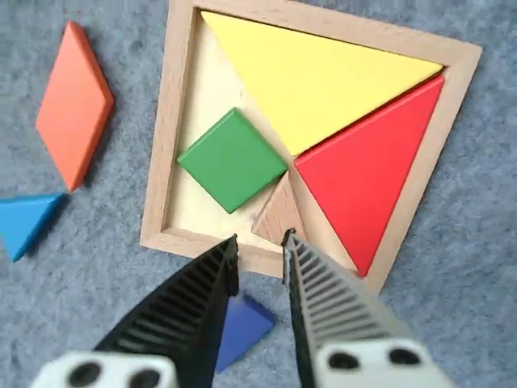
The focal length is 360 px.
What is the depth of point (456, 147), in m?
0.163
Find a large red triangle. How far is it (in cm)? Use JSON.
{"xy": [371, 175], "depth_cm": 16.0}
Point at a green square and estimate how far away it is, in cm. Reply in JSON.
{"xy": [233, 159], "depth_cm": 16.0}
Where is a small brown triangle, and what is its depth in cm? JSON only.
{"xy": [279, 216], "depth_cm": 16.0}
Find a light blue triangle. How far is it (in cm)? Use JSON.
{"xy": [28, 222], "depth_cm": 17.9}
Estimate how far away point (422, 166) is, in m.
0.158
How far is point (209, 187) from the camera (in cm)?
16.5
